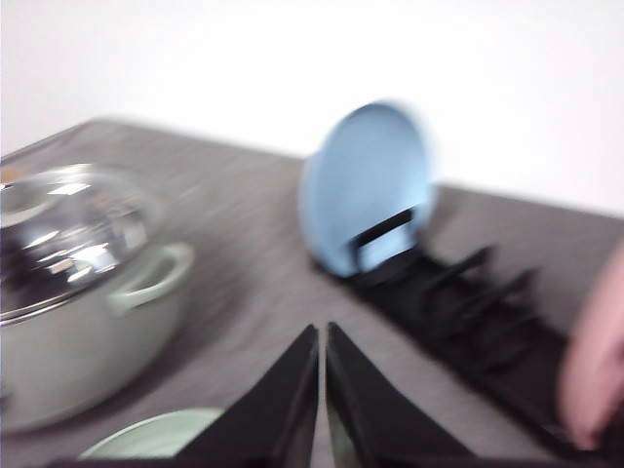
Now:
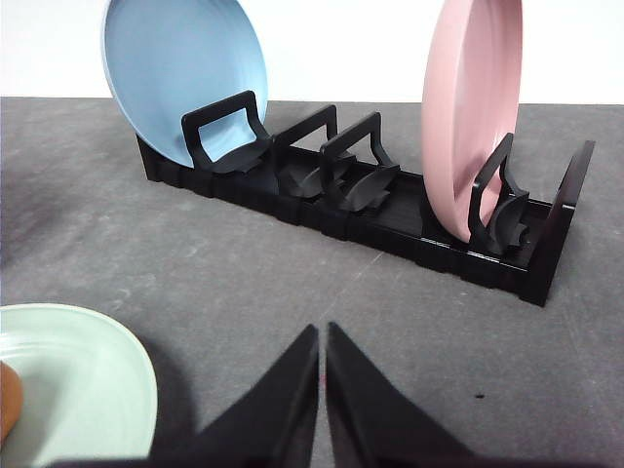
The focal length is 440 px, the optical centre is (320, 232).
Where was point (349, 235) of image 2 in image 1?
[479, 392]
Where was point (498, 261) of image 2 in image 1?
out of view
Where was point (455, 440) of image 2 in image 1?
on the gripper
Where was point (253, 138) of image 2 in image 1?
[408, 247]
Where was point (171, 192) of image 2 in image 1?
[328, 290]
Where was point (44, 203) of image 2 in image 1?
[233, 280]
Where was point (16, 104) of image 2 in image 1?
[215, 150]
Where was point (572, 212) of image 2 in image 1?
out of view
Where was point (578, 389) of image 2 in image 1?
out of view
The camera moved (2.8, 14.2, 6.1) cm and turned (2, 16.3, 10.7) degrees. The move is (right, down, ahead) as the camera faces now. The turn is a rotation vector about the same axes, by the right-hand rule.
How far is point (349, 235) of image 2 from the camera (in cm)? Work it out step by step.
Same point in image 1: (479, 392)
Lens distortion: small
Corrected for the turn = (479, 392) rotated by (-2, -16.3, -10.7) degrees = (375, 379)
Parallax in y = 379 − 235 = 144 px
Pixels from centre = 379 − 232 = 147 px
Depth = (focal length × move down − pixels from centre × move ahead) ÷ parallax = (440 × 14.2 − 147 × 6.1) ÷ 144 = (6248 − 896.7) ÷ 144 = 5351.3 ÷ 144 = 37.2 cm
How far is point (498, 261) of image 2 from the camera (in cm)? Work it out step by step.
Same point in image 1: out of view, so can't triangulate
Depth ≈ 31.0 cm
